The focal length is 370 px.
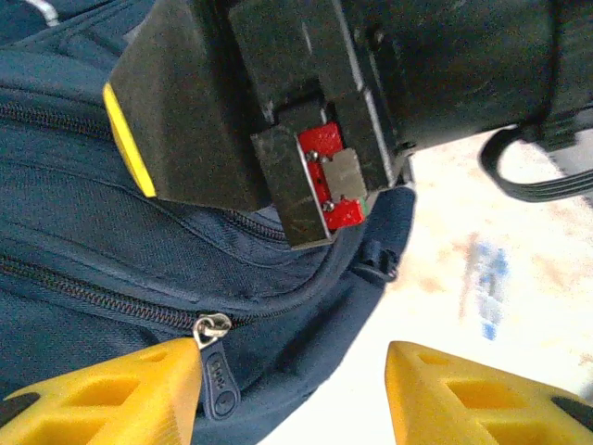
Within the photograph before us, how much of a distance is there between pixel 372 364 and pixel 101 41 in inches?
13.93

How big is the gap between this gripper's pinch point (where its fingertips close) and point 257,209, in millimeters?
40

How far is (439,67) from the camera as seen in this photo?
0.073m

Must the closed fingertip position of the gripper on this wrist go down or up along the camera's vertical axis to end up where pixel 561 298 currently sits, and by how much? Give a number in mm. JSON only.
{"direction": "down", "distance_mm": 49}

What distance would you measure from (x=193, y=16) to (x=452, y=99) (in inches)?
2.38

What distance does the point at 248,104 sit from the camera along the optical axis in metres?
0.094

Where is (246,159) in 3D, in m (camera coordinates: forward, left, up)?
(0.094, 0.011, 0.017)

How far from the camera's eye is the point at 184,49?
86mm

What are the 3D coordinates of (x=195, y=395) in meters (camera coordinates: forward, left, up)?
(0.090, 0.024, -0.042)

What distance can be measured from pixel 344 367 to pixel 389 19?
10.95 inches

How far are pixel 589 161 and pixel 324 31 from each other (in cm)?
69.1

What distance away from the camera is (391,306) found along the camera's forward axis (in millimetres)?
340

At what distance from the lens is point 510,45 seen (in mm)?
68

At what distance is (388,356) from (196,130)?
0.076 meters

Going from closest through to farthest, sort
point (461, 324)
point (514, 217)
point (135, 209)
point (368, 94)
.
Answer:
point (368, 94) < point (135, 209) < point (461, 324) < point (514, 217)

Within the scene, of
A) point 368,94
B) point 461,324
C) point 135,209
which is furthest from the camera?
point 461,324

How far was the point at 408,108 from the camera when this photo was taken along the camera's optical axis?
79mm

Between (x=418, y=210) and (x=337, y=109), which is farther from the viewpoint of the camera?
(x=418, y=210)

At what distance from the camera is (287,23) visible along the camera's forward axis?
0.059 m

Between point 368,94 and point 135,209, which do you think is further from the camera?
point 135,209

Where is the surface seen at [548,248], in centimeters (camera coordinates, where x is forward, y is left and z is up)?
(44.5, -31.8, -2.9)

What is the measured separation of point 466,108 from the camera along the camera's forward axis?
7.8 centimetres

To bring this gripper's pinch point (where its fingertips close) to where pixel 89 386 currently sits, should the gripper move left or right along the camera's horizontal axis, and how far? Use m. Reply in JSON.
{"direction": "left", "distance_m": 0.040}

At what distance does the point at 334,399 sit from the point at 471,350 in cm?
14.9

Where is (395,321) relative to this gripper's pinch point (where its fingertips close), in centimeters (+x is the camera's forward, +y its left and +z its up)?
(24.1, -9.6, -5.4)

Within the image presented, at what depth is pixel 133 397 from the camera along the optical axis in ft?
0.211

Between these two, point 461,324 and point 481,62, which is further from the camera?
point 461,324
